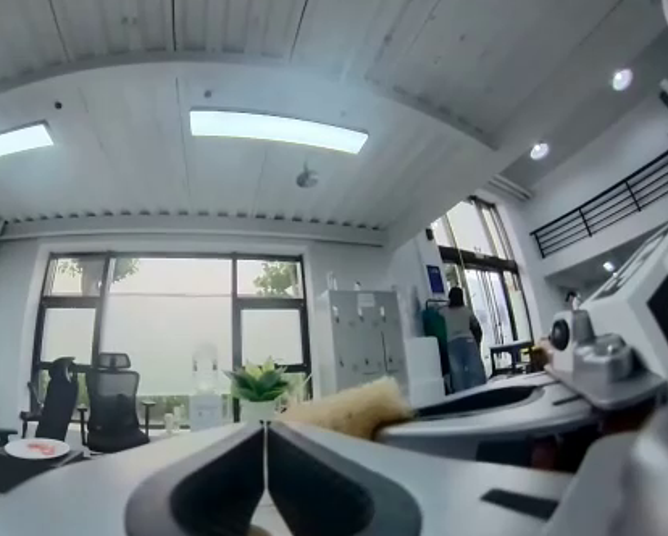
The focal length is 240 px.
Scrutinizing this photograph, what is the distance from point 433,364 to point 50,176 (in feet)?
14.860

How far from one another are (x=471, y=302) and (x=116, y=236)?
19.409ft

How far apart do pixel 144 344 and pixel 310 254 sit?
2360 millimetres

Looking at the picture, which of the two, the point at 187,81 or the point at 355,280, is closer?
the point at 187,81

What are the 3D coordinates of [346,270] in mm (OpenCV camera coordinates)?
(164, 31, 3333)

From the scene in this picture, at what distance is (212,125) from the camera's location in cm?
127.0

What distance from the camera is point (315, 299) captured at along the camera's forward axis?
2954mm

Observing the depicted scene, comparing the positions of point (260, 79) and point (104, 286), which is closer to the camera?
point (260, 79)

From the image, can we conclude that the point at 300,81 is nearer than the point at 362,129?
Yes

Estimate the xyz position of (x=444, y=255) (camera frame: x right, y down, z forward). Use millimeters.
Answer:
(2114, -257, 4732)

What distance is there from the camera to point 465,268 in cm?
501.8

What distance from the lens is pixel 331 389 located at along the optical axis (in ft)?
7.523

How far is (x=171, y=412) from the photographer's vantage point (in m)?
1.996

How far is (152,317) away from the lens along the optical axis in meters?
2.269

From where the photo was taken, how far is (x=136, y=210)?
7.123 feet

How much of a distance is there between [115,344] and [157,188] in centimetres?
185.7

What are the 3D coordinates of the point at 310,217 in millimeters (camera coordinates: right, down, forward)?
(-285, -656, 3136)

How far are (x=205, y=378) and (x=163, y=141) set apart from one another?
212.4cm

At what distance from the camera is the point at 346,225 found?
347.4cm

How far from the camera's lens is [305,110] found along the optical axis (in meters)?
1.732

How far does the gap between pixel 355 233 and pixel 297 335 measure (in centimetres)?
161.3
